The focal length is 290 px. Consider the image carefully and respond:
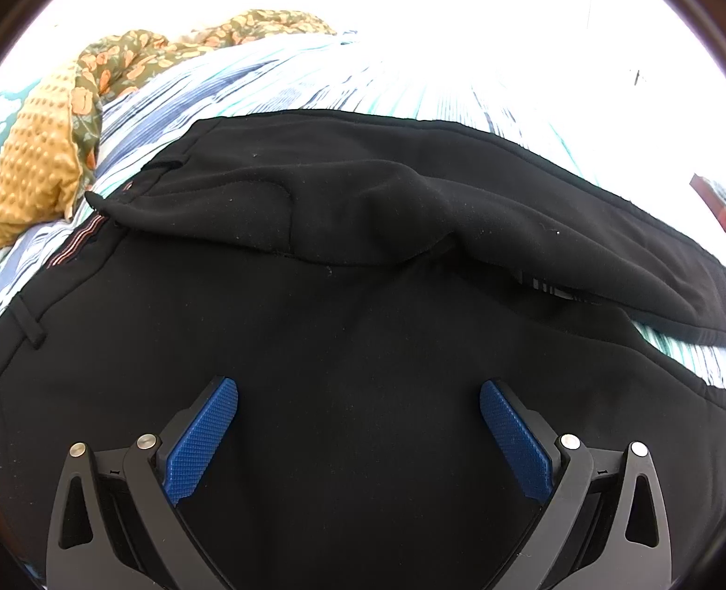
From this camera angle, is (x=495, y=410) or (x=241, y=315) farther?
(x=241, y=315)

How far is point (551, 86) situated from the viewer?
2.221ft

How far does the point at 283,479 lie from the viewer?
9.4cm

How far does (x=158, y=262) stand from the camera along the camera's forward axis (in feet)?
0.46

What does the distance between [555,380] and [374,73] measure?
19.77 inches

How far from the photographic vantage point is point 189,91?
29.6 centimetres

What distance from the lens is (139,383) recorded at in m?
0.11

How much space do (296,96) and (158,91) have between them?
226 millimetres

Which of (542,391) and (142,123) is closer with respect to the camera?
(542,391)

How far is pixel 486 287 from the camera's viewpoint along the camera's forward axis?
133 millimetres

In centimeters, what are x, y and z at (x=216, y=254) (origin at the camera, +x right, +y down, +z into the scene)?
(-7.9, -2.2, 14.0)

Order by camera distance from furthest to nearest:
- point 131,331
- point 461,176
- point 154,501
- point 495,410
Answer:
1. point 461,176
2. point 131,331
3. point 495,410
4. point 154,501

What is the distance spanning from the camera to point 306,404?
0.11 m

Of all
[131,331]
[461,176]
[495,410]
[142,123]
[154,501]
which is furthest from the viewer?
[142,123]

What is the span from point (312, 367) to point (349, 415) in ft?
0.08

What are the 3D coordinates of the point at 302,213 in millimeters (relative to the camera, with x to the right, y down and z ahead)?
(-30, -40, 137)

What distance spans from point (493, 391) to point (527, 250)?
0.07 meters

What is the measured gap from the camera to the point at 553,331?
0.12 metres

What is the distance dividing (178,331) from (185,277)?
3.1 centimetres

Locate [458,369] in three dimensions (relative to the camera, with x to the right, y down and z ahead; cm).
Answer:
(4.1, 3.2, 11.6)

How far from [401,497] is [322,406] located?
0.05 metres

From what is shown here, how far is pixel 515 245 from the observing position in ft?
0.39

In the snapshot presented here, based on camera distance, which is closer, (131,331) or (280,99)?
(131,331)
